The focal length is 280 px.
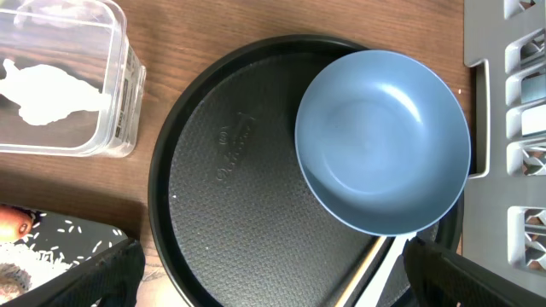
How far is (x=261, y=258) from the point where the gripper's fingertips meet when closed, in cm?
22.9

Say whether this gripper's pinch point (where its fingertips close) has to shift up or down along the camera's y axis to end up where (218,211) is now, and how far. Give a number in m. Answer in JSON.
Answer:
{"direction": "down", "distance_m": 0.030}

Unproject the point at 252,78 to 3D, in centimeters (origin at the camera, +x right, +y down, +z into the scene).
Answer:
(-2.6, -9.0, 33.2)

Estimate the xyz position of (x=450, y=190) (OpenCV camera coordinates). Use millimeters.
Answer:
(193, 40, 302)

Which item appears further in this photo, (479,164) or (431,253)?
(479,164)

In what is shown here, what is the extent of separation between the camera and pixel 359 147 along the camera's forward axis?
1.107 ft

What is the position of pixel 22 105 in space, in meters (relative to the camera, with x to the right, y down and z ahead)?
(-0.251, -0.048, 0.273)

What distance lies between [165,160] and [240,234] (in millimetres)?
115

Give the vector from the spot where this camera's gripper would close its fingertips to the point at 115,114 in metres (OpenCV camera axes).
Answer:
(-0.135, -0.067, 0.140)

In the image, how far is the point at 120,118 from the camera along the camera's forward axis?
0.250 meters

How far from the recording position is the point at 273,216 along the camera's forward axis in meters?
0.316

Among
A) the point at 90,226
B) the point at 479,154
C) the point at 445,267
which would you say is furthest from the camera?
the point at 479,154

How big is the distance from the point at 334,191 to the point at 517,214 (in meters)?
0.186

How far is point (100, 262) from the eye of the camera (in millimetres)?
73

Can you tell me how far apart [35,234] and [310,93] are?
31.9 centimetres

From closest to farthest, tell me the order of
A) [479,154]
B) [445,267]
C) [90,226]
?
[445,267] → [90,226] → [479,154]

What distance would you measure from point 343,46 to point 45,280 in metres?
0.410

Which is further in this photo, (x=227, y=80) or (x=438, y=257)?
(x=227, y=80)

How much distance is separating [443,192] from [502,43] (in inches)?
7.63

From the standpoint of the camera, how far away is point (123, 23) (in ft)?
0.749

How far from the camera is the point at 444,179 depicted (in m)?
0.313

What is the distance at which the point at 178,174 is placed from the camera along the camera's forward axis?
30.6cm

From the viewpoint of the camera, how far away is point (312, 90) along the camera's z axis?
0.299m

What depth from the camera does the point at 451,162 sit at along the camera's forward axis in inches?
12.37

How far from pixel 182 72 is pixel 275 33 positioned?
126 mm

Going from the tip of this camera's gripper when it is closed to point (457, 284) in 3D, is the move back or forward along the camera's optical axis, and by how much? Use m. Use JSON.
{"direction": "back", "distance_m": 0.026}
